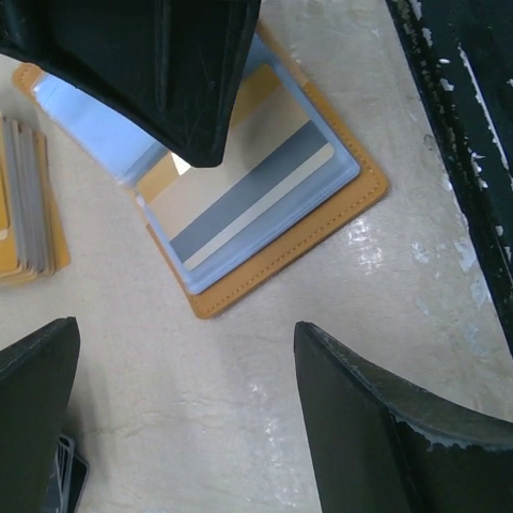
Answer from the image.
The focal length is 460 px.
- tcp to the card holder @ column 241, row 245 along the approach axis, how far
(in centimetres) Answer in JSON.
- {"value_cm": 6.1}
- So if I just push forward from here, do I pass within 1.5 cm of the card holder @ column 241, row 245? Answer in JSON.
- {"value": false}
